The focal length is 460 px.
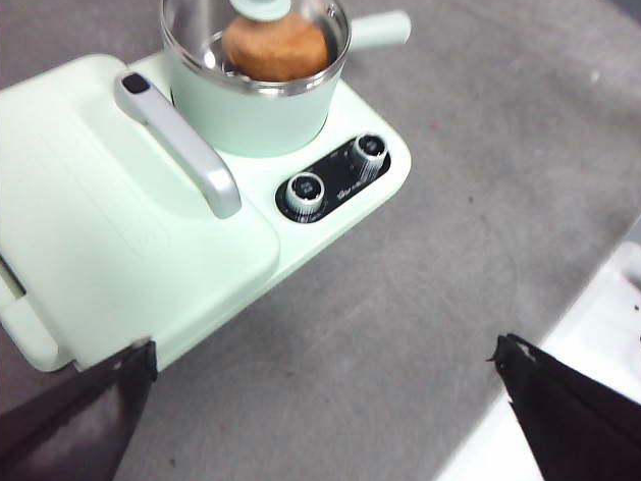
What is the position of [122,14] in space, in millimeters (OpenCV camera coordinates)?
(-238, -272, 563)

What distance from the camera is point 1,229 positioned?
0.335 m

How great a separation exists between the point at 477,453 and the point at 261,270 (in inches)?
9.78

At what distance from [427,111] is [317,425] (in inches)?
15.64

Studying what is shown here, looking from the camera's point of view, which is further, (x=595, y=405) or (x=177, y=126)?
(x=177, y=126)

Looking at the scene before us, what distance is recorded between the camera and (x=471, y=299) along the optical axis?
1.550ft

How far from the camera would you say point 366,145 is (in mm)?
446

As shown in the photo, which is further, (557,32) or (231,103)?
(557,32)

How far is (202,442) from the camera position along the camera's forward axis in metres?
0.372

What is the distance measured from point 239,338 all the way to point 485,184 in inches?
13.18

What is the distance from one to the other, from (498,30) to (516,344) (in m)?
0.702

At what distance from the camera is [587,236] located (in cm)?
53.6

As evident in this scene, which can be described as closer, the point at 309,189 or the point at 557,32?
the point at 309,189

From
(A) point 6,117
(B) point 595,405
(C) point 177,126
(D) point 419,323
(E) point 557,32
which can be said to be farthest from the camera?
(E) point 557,32

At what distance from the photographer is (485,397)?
1.402 ft

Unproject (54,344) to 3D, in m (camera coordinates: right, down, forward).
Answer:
(-0.178, 0.070, 0.314)

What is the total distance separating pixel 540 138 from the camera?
0.598 m

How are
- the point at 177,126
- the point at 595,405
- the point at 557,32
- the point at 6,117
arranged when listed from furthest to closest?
the point at 557,32 > the point at 6,117 > the point at 177,126 > the point at 595,405

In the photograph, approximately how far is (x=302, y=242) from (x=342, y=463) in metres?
0.186

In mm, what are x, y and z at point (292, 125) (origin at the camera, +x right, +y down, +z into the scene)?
(-24, -101, 407)

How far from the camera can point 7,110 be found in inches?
14.89

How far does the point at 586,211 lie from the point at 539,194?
6.0 cm

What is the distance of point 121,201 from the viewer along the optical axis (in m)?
0.358
